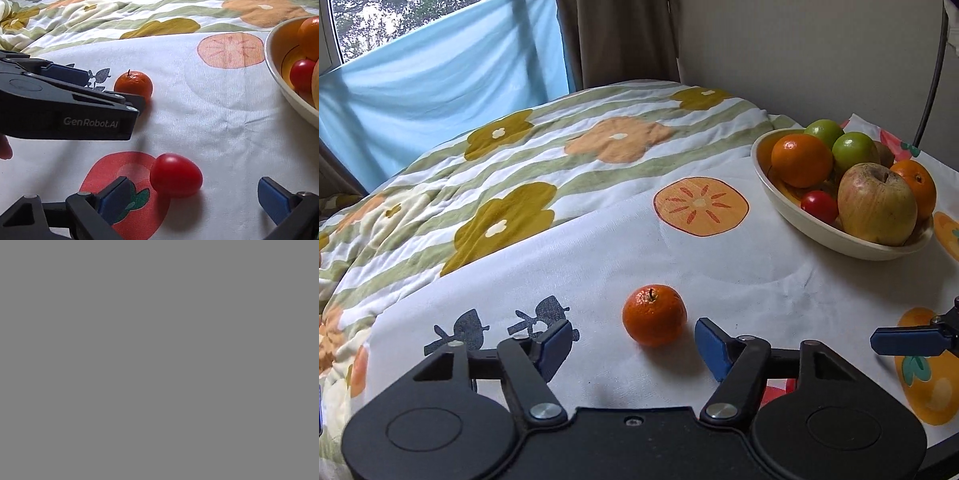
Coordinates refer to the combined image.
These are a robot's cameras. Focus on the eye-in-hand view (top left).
Hey, how wide's the little red tomato near (175, 175)?

roughly 3.5 centimeters

